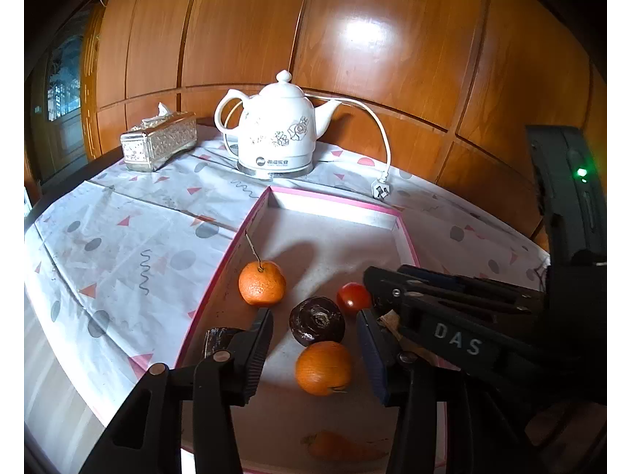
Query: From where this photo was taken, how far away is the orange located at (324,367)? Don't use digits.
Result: twelve centimetres
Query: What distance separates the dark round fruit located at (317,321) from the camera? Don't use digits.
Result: sixteen centimetres
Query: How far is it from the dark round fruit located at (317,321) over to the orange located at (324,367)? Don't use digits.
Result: four centimetres
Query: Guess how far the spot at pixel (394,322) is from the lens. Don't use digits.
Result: sixteen centimetres
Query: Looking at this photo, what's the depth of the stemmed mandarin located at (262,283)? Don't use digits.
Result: seventeen centimetres
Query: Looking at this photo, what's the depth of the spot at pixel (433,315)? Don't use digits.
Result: seven centimetres
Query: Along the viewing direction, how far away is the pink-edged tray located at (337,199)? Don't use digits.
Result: twenty-nine centimetres
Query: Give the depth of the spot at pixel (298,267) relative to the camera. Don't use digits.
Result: twenty-three centimetres
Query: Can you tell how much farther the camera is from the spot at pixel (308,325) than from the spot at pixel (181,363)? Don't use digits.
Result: four centimetres
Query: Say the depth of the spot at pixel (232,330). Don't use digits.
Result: thirteen centimetres
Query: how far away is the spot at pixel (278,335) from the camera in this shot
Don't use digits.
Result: seventeen centimetres
